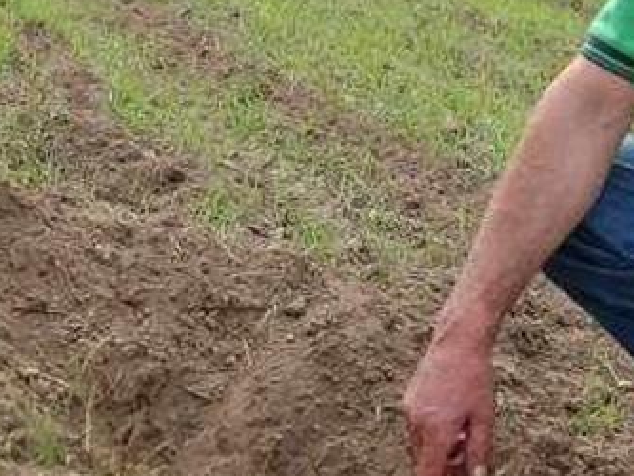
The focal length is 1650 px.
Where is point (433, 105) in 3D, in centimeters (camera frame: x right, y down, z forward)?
(49, -56, 706)

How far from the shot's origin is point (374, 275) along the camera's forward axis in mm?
4393

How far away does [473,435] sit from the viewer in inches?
95.5

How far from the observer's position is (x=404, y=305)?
4.03 meters

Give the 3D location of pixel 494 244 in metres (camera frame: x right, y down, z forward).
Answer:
(0.27, 0.01, 2.51)

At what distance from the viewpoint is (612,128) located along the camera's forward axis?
253 centimetres

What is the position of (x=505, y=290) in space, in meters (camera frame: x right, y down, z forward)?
(0.28, 0.08, 2.48)

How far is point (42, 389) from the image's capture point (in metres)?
3.33

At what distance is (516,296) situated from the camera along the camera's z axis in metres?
2.51

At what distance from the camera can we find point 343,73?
305 inches

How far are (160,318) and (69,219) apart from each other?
59 centimetres

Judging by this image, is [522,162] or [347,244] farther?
[347,244]

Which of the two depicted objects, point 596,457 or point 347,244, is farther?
point 347,244

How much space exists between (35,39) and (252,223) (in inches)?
138

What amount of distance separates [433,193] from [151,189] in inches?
39.0

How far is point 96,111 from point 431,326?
9.01 ft

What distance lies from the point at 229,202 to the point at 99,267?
0.97 meters

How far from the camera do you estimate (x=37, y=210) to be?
417cm

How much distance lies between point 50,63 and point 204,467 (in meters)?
4.26

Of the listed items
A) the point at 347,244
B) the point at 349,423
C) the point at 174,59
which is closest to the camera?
the point at 349,423

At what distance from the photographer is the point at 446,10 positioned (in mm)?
11255

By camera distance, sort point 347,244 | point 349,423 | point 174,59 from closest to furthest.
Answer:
1. point 349,423
2. point 347,244
3. point 174,59
